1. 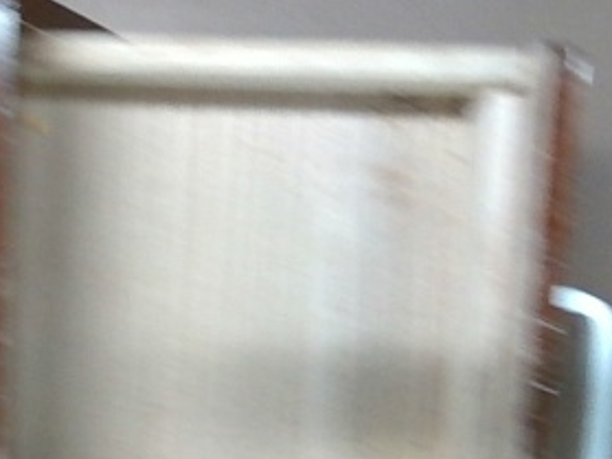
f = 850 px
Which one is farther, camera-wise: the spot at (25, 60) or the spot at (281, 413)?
the spot at (281, 413)
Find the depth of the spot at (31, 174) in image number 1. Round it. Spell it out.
thirty-three centimetres
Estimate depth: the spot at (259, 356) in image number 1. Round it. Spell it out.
thirty-four centimetres
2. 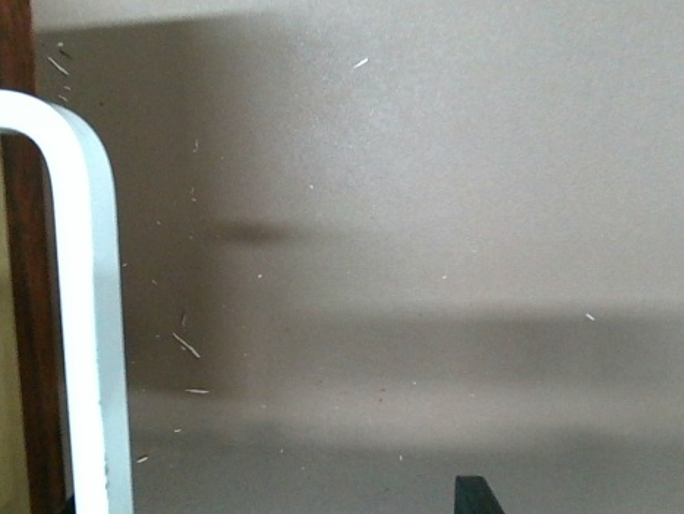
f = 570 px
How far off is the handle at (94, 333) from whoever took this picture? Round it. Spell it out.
eleven centimetres
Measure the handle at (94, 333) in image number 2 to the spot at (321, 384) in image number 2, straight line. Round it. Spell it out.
sixteen centimetres
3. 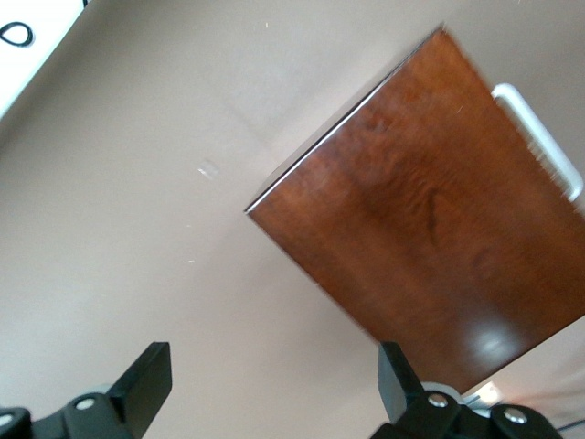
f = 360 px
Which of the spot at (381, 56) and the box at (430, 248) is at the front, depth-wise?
the box at (430, 248)
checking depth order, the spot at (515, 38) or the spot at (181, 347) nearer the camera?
the spot at (515, 38)
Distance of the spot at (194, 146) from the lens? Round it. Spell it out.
fifty-six centimetres
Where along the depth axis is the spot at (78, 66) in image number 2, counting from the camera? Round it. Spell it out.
twenty-six centimetres
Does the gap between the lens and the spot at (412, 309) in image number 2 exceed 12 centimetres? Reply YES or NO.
YES
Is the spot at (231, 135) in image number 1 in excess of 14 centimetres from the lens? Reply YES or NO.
YES
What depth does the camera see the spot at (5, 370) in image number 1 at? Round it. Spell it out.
twenty-six centimetres
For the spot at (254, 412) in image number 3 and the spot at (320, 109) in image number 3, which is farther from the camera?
the spot at (254, 412) in image number 3
